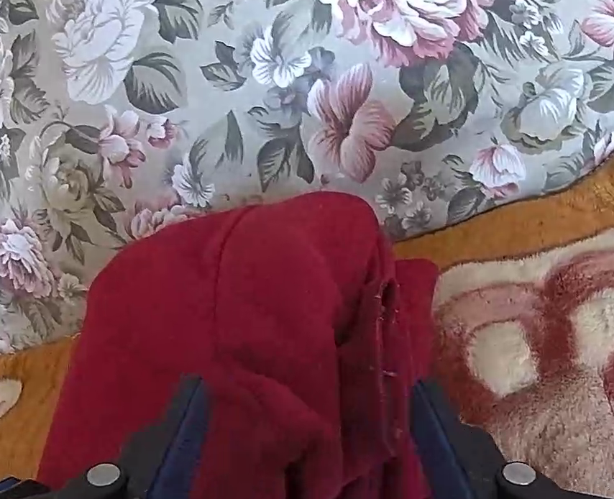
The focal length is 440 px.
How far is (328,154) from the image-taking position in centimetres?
27.4

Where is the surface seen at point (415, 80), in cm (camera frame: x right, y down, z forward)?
(6.6, -10.3, 25.1)

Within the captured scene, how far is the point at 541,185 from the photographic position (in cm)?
26.0

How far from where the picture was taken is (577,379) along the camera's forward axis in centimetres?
15.6

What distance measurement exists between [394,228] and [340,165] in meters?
0.055

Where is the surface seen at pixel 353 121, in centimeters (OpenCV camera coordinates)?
(2.9, -7.9, 26.6)

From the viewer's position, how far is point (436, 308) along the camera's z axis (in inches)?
8.93

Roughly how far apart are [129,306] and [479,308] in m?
0.179

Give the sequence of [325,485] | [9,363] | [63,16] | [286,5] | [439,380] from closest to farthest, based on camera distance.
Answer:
[325,485] < [439,380] < [286,5] < [63,16] < [9,363]

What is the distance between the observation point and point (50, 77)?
0.298m

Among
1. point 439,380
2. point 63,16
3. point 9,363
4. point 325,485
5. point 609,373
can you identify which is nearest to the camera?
point 325,485

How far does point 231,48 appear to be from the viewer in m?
0.269

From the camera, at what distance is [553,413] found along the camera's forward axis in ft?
0.497

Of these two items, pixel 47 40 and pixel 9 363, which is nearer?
pixel 47 40

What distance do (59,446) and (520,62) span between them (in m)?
0.326

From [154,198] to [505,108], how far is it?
0.794 feet

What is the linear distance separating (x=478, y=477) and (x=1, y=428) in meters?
0.391

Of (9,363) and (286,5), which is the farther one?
(9,363)

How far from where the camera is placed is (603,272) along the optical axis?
0.612ft

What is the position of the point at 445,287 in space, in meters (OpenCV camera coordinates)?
(0.077, 0.021, 0.237)

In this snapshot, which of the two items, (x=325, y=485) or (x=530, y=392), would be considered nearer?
(x=325, y=485)

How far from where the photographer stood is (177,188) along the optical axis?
297 millimetres

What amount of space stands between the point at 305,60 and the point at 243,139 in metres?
0.065
